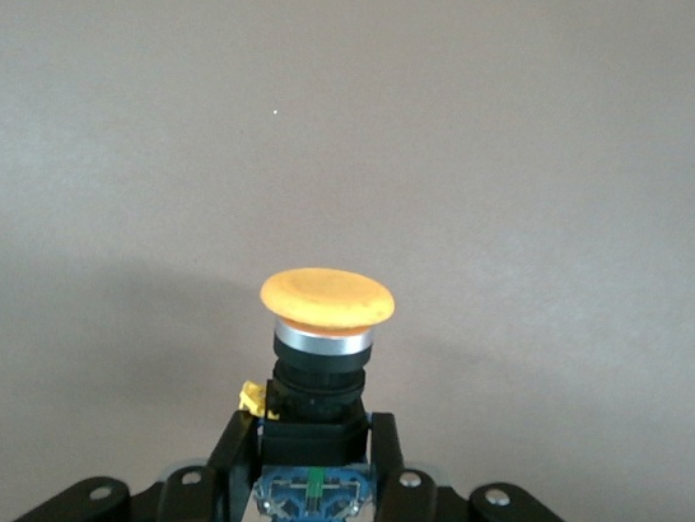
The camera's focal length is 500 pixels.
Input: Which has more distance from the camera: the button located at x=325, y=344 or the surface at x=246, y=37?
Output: the surface at x=246, y=37
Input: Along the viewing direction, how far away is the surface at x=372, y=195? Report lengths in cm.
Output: 31.3 cm
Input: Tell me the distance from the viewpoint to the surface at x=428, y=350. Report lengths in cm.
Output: 31.0 cm
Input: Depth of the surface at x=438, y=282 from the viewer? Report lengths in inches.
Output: 12.3 in
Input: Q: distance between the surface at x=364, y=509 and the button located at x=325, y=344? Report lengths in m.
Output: 0.063 m
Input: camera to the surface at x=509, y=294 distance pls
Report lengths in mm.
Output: 315 mm
